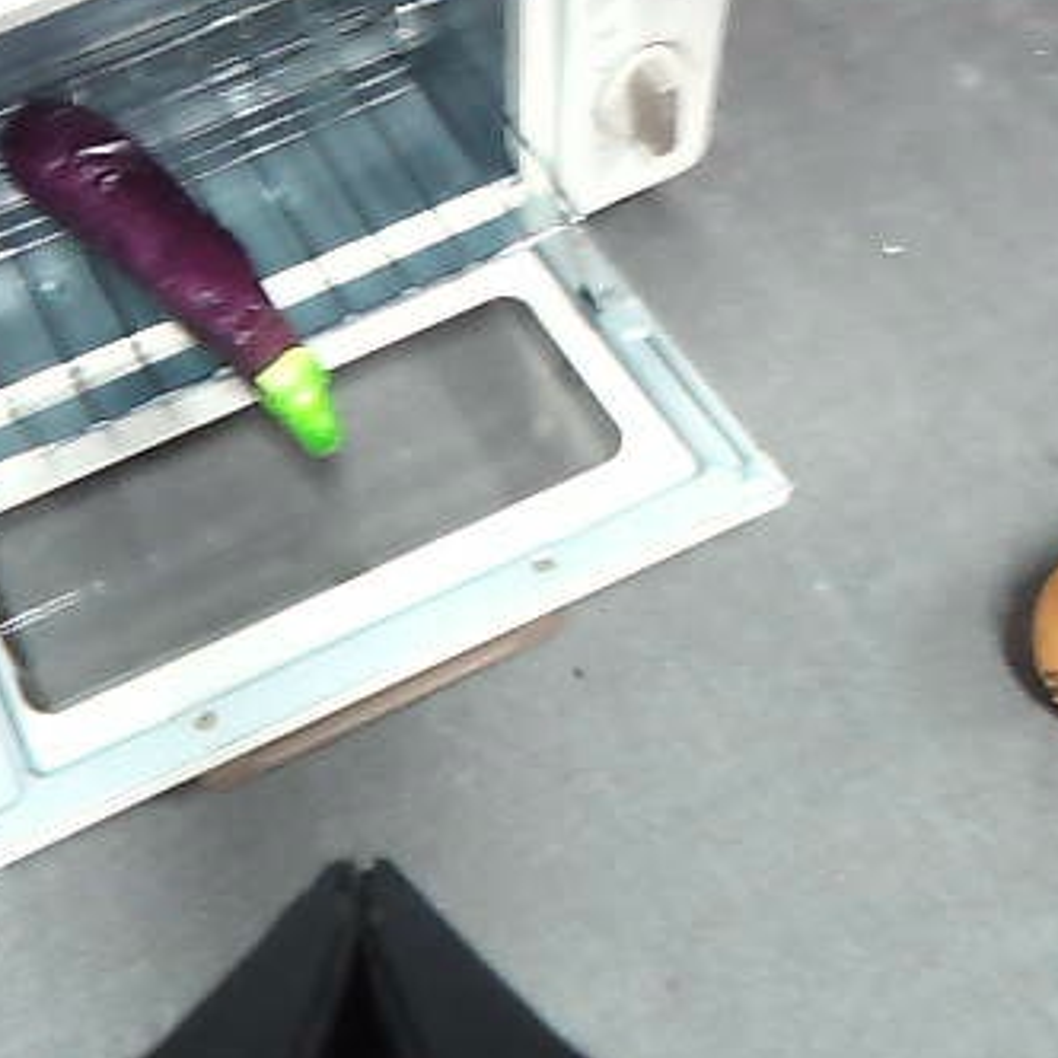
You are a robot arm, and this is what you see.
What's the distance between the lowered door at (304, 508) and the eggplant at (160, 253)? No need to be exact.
12 cm
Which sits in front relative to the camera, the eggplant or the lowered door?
the eggplant
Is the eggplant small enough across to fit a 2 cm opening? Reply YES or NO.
NO
